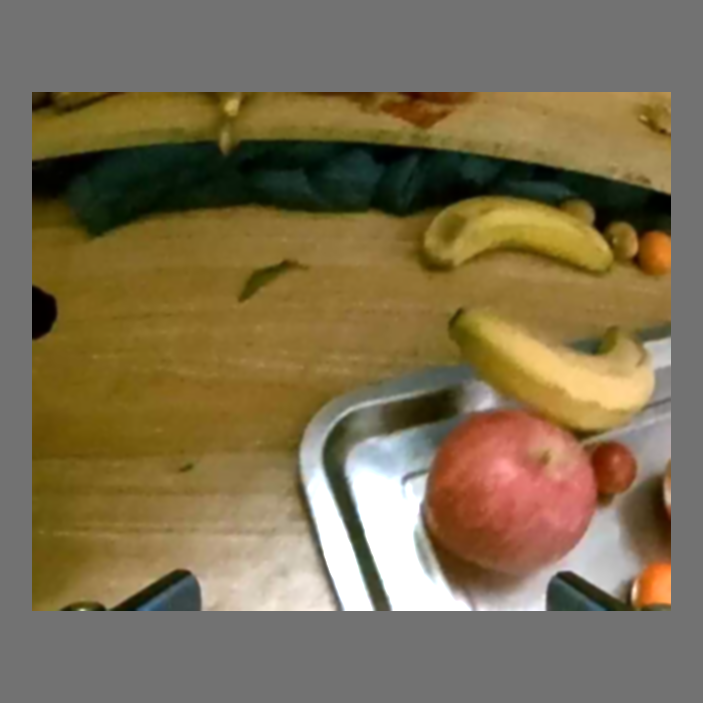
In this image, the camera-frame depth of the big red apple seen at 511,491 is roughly 18.2cm.
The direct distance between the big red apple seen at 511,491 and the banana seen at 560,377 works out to 5.4cm.
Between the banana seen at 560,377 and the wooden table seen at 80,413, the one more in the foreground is the banana.
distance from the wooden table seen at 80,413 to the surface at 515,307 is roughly 25.3cm
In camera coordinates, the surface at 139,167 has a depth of 31.3cm.
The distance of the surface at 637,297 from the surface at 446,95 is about 18.9cm.
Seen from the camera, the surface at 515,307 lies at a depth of 31.6cm.
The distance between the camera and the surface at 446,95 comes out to 32.9cm.
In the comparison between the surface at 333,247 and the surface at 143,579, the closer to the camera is the surface at 143,579.
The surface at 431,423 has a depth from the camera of 25.8cm.
